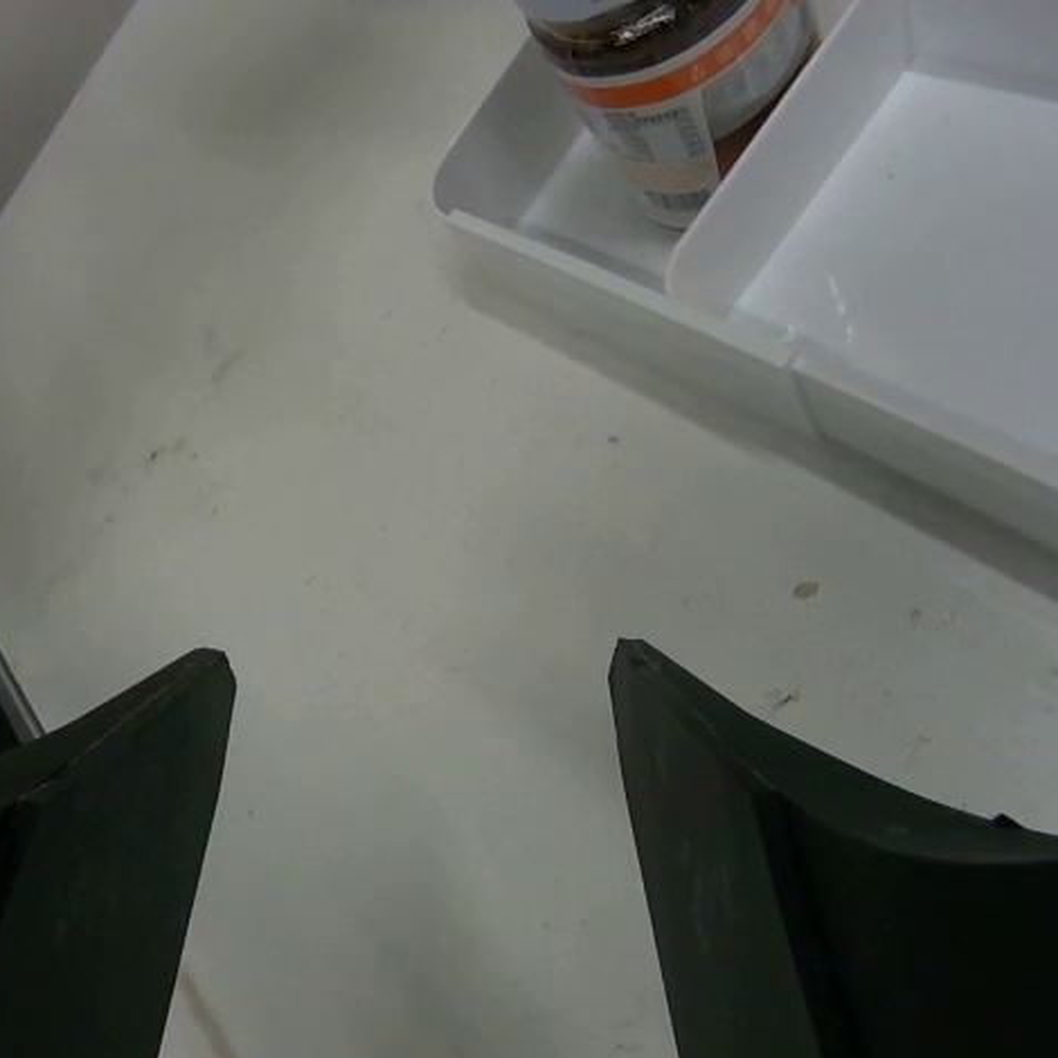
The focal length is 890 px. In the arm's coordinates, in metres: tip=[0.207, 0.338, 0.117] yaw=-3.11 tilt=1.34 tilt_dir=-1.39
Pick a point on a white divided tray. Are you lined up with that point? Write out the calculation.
White divided tray: pixel (919, 280)
Where the gripper would land if lowered straight down: (640, 755)
Offset right in the image: about 0.088 m
Offset up in the image: about 0.105 m
Image right, in the arm's axes = (cos(yaw), sin(yaw)) = (cos(-3.11), sin(-3.11)) = (-1.000, -0.032)
Image up, in the arm's axes = (-sin(yaw), cos(yaw)) = (0.032, -1.000)
Move = offset right * image right + offset up * image up = 0.088 * (-1.000, -0.032) + 0.105 * (0.032, -1.000) = (-0.085, -0.108) m
Goal = tip + move = (0.207, 0.338) + (-0.085, -0.108) = (0.122, 0.230) m
Distance to move = sqrt((-0.085)^2 + (-0.108)^2) = 0.137 m
Lined up (within 0.02 m)? 0.137 >= 0.02, so no
